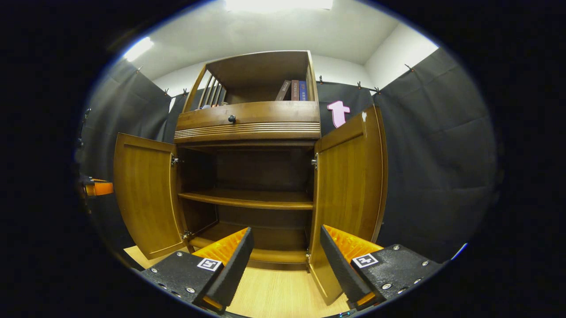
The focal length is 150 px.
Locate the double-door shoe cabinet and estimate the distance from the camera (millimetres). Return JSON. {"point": [247, 176], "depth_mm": 827}
